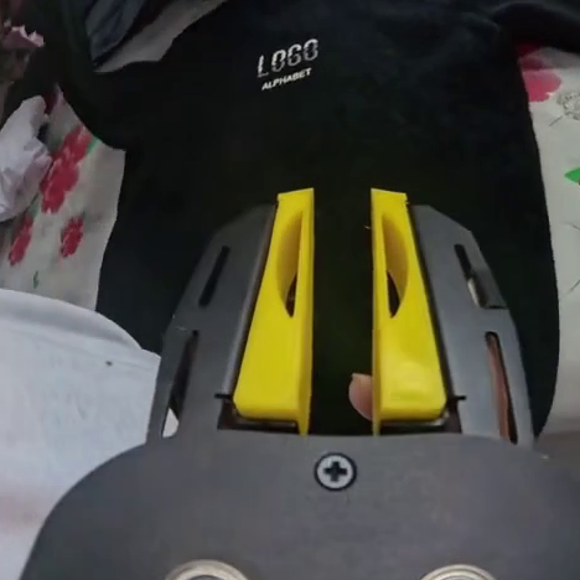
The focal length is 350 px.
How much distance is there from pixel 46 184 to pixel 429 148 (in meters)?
0.895

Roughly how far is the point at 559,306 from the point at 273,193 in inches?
12.84

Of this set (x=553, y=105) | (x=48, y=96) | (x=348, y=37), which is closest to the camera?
(x=553, y=105)

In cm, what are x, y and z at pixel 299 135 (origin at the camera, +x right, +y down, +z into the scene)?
(1.0, -18.6, 39.6)

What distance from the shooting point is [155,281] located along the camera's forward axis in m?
0.469

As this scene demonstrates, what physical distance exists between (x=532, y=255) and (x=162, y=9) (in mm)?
969

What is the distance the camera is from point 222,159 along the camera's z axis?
0.447 m

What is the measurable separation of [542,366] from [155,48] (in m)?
0.896

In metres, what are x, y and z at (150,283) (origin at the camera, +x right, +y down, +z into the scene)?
(-0.194, -0.003, 0.473)

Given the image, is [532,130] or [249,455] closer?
[249,455]

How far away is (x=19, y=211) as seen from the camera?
0.770m

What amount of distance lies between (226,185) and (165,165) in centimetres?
13.5

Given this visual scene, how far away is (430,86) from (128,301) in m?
0.493

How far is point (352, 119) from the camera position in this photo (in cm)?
36.5

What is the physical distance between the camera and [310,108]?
395 millimetres

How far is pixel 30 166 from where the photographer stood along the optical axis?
708 millimetres

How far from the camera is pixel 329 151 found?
37.4 cm

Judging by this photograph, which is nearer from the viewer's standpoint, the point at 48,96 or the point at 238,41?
the point at 238,41

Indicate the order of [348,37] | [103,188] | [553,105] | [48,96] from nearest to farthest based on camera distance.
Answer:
[553,105] < [348,37] < [103,188] < [48,96]

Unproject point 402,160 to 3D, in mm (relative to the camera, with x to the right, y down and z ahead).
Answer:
(117, -131, 332)

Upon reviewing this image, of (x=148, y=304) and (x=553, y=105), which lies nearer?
(x=553, y=105)

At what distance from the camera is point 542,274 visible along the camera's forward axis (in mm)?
268

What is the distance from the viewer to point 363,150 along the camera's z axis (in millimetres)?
354
